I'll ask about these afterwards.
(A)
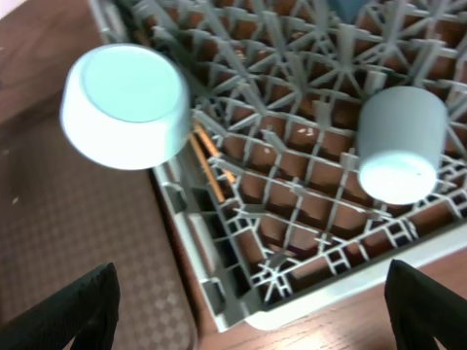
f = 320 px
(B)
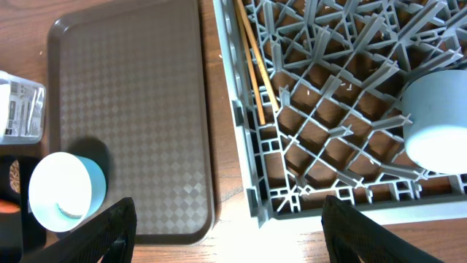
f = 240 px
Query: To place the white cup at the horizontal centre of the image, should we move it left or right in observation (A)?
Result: right
